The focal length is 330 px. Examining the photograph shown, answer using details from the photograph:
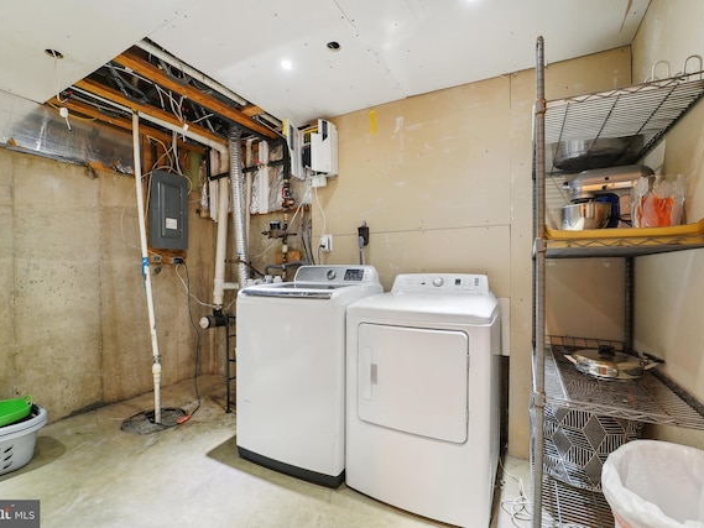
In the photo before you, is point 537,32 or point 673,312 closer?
point 673,312

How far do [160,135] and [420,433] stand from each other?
322cm

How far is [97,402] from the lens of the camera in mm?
2617

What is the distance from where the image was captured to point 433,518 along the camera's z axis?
150 cm

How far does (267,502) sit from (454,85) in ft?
8.80

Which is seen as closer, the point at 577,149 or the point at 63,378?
the point at 577,149

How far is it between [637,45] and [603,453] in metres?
2.03

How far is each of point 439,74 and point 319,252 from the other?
1.52 m

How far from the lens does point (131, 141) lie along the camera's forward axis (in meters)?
2.88

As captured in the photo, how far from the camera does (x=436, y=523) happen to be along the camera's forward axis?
1497mm

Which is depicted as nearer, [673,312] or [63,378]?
[673,312]

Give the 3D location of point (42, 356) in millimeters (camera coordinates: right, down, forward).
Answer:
(-2228, 669, 2331)

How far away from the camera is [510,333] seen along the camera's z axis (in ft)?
6.68

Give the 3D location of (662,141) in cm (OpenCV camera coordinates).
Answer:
(137, -54, 145)

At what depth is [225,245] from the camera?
3.18 metres

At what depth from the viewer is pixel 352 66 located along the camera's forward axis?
1971 millimetres

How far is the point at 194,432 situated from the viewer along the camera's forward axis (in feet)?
7.50

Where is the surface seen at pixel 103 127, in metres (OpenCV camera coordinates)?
(-2.06, -1.13, 2.69)

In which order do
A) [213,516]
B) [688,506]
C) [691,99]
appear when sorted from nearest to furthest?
[688,506] → [691,99] → [213,516]

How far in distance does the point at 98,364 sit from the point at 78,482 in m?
1.14

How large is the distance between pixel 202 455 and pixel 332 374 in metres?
1.08

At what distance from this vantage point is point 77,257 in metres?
2.52

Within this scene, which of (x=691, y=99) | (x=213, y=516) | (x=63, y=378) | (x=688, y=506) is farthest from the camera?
(x=63, y=378)
